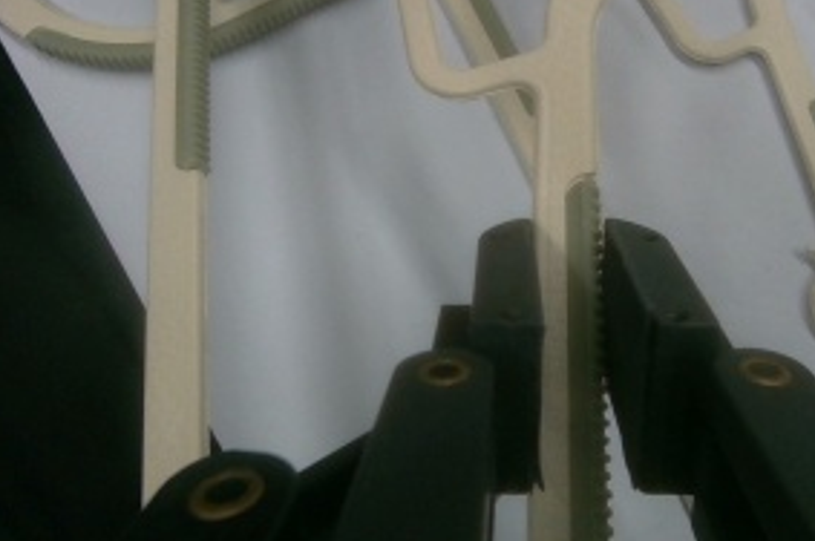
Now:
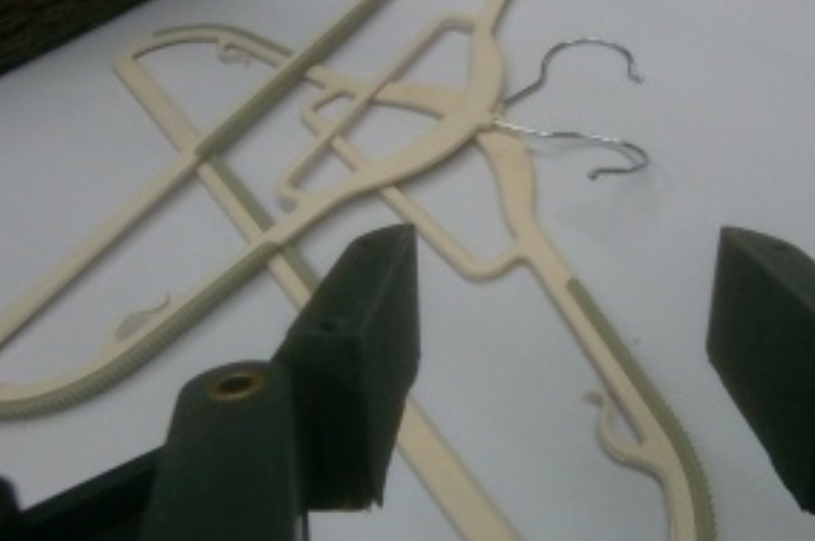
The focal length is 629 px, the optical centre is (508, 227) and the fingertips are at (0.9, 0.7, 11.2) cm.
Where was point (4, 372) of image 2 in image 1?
out of view
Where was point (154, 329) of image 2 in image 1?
[268, 1]
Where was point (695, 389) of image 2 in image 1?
out of view
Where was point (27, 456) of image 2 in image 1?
[100, 112]
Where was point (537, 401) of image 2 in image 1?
[742, 240]
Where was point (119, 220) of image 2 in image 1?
out of view
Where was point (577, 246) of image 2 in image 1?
out of view
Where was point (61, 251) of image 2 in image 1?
out of view
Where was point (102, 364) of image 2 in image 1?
[199, 25]
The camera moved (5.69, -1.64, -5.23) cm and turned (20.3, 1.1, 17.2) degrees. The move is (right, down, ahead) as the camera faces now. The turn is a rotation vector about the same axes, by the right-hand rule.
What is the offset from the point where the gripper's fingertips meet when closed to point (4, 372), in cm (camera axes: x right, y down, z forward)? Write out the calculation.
Same point in image 1: out of view, so can't triangulate
Estimated depth: about 24.1 cm
Right of the camera: about -19.6 cm
Down from the camera: about 5.6 cm
Offset = (right, down, depth) - fingertips = (-19.6, 5.6, 24.1) - (0.9, 0.7, 11.2) = (-20.5, 4.9, 12.9) cm
Would the fingertips close on that exact spot? no
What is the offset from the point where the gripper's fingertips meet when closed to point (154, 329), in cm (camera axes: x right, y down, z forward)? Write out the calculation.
Same point in image 1: (268, 1)
Lens distortion: small
Corrected for the turn = (268, 1) rotated by (-20.3, -1.1, -17.2) degrees = (242, 308)
Shift in x = 242 - 154 = 88 px
Pixels from centre = 242 - 508 = -266 px
Depth = (focal length * move right - pixels from centre * move ahead) / shift = (629 * 5.69 - (-266) * (-5.23)) / 88 = (3579.01 - 1391.18) / 88 = 2187.83 / 88 = 24.9 cm
Right of the camera: about -14.2 cm
Down from the camera: about 4.1 cm
Offset = (right, down, depth) - fingertips = (-14.2, 4.1, 24.9) - (0.9, 0.7, 11.2) = (-15.1, 3.4, 13.7) cm
Would the fingertips close on that exact spot? no
